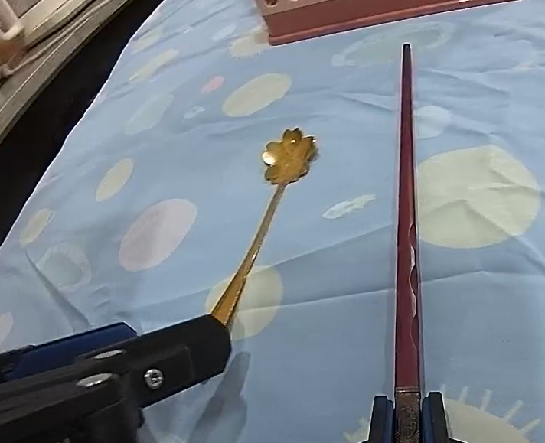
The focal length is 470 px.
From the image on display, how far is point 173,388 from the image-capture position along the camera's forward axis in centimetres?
12.8

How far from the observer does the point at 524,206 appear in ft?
0.48

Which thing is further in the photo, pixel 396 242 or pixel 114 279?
pixel 114 279

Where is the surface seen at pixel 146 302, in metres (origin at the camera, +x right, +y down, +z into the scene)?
(-0.058, 0.034, 0.209)

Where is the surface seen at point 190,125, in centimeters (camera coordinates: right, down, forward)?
(-5.5, -6.2, 30.2)

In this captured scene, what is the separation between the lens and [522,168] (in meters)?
0.16

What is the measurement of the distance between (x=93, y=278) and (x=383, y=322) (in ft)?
0.55

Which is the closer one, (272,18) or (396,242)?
(396,242)

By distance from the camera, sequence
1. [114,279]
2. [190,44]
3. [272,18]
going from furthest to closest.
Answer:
[190,44] → [272,18] → [114,279]

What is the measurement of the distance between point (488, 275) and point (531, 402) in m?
0.04

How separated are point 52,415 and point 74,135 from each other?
1.300 feet

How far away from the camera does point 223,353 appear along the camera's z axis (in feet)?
0.48

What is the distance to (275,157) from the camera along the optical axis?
0.22 m

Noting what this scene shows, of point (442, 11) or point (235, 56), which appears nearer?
point (442, 11)

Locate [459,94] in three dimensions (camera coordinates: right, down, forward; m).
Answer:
(0.082, -0.061, 0.202)

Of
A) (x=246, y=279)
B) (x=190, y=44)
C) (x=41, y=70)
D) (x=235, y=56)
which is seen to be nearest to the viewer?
(x=246, y=279)

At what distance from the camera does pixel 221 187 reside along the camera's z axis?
237mm

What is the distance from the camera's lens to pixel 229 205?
225mm

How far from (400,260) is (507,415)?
62mm

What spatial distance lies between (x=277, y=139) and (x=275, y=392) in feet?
0.44

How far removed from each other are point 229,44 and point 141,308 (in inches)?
9.70

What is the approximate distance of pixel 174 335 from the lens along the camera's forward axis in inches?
5.30

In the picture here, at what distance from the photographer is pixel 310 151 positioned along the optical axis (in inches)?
8.46
